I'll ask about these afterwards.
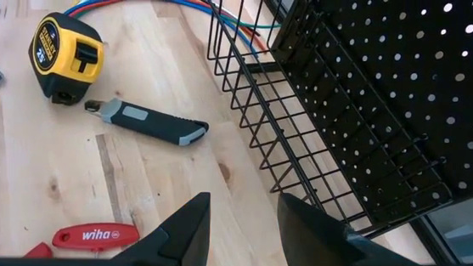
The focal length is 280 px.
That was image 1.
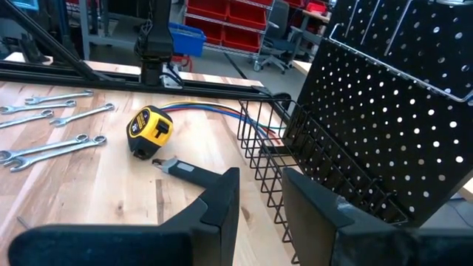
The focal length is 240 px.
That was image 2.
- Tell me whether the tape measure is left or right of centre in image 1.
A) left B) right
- A
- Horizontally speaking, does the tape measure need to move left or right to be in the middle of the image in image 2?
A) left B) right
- B
